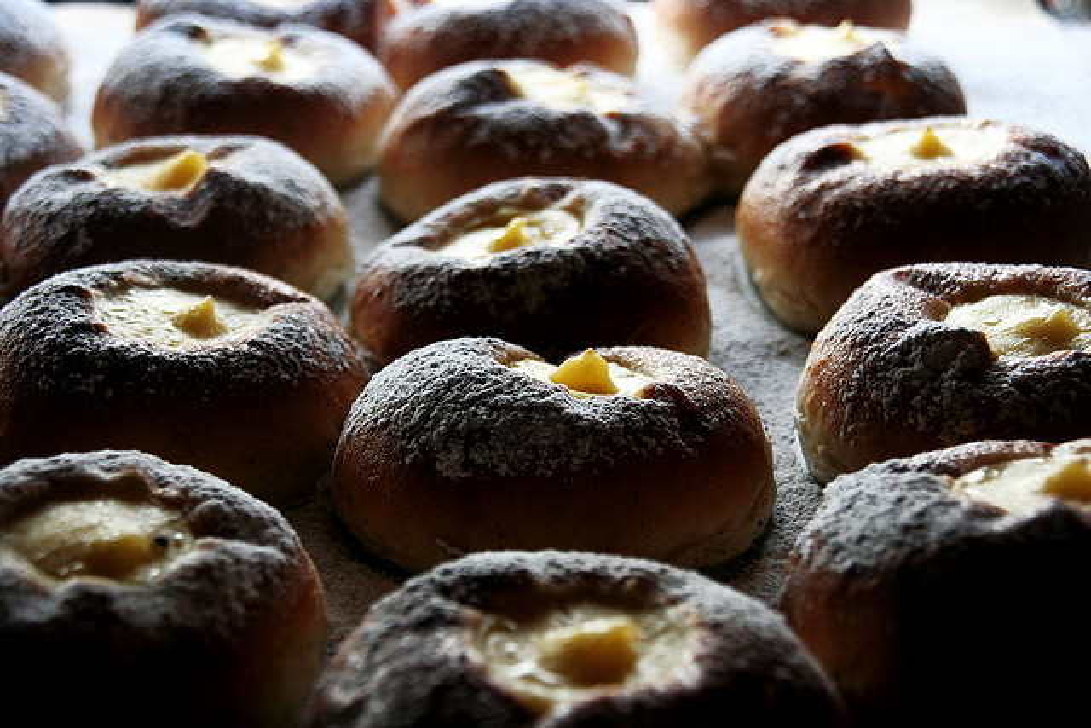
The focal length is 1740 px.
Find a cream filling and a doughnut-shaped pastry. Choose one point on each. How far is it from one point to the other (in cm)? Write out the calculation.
Cream filling: pixel (583, 652), depth ≈ 31.9 cm
Doughnut-shaped pastry: pixel (553, 457), depth ≈ 39.3 cm
Difference across the image ≈ 3.2 cm
Depth difference = 39.3 − 31.9 = 7.4 cm
Total distance = √(difference across the image² + depth difference²) = √(3.2² + 7.4²) = 8.1 cm
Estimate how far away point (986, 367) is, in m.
0.41
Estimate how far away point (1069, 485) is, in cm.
35.3
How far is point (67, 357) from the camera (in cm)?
42.2
